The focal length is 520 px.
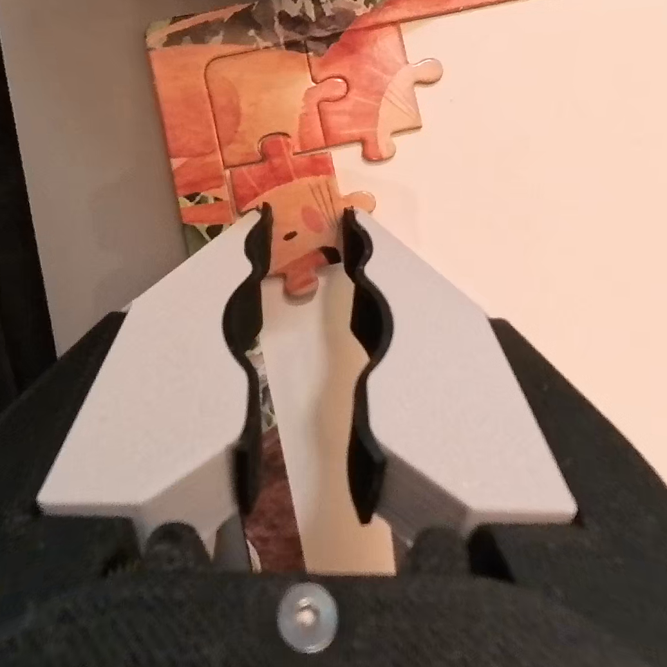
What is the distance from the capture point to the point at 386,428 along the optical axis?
77 mm

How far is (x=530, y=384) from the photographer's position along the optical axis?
0.276 ft

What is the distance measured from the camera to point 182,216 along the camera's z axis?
0.153 metres

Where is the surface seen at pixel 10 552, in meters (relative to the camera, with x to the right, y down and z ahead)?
(-0.037, 0.024, 0.061)

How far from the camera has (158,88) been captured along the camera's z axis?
0.149 metres

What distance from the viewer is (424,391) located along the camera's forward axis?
82mm

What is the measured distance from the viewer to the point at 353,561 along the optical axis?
16.6 cm

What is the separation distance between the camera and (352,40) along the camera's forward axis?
0.152 metres

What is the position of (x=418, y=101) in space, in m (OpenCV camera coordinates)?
(0.027, -0.074, 0.156)

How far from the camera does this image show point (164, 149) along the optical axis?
0.153 metres

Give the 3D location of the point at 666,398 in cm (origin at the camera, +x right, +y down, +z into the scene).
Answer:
(10.1, 1.8, 16.7)

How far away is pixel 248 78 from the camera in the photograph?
5.94 inches

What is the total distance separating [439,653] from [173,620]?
25mm
